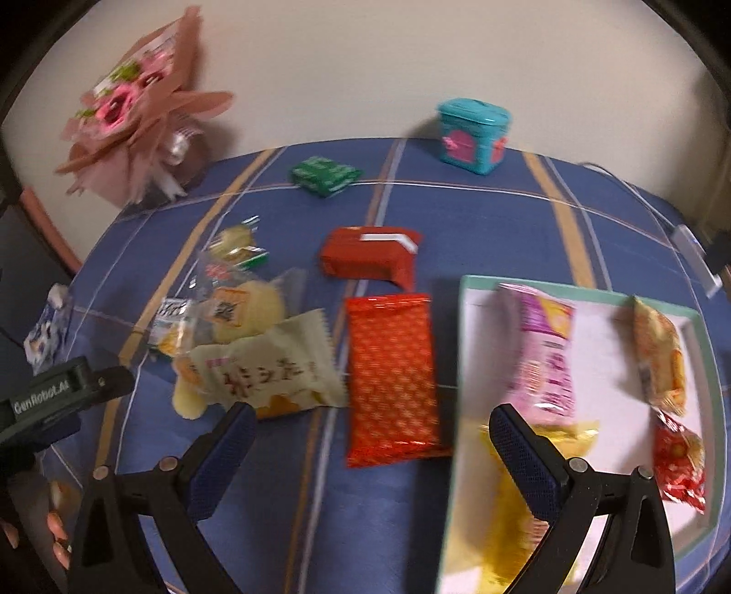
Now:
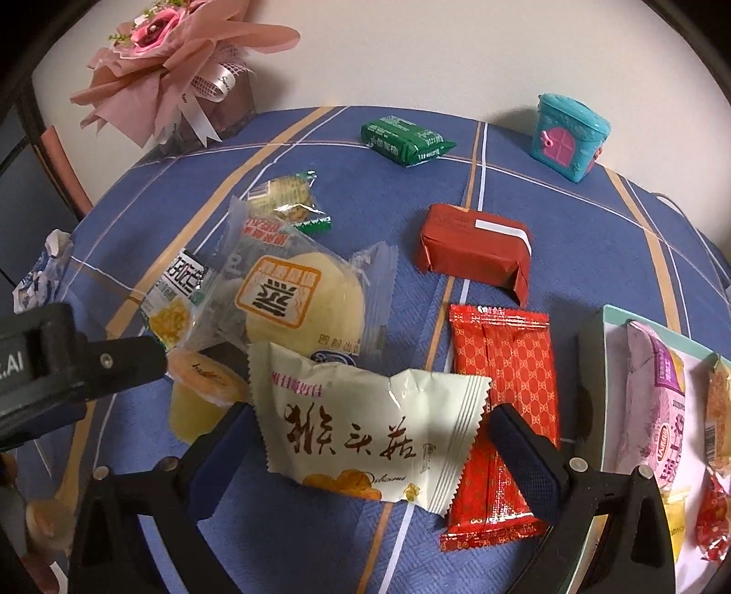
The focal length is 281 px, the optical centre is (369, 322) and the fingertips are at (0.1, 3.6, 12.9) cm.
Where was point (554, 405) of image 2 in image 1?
[429, 358]
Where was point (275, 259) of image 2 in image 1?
[225, 288]
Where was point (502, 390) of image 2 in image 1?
[382, 352]
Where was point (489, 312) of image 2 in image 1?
[376, 300]
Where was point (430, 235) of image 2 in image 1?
[326, 254]
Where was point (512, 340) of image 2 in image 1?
[393, 316]
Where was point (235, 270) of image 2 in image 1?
[205, 297]
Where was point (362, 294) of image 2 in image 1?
[280, 302]
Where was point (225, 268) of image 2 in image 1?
[199, 297]
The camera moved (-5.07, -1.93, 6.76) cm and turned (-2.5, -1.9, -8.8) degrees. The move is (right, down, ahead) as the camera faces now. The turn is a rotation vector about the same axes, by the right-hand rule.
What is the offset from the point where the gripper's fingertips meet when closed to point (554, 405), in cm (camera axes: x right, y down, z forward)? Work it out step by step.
Same point in image 1: (429, 358)
Lens distortion: too large to triangulate
Depth by eye ≈ 11.3 cm
Right of the camera ≈ 9.1 cm
Down from the camera ≈ 4.1 cm
From the fingertips = (right, down, depth) - fingertips = (9.1, 4.1, 11.3) - (0.1, 3.6, 12.9) = (9.0, 0.5, -1.6) cm
Would closing now pinch that exact spot? no
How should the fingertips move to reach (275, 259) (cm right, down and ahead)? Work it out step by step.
Same point in image 1: (225, 288)
Lens distortion: too large to triangulate
Depth by eye ≈ 11.1 cm
Right of the camera ≈ -4.0 cm
Down from the camera ≈ -2.6 cm
From the fingertips = (right, down, depth) - fingertips = (-4.0, -2.6, 11.1) - (0.1, 3.6, 12.9) = (-4.1, -6.2, -1.8) cm
Would closing now pinch that exact spot? no
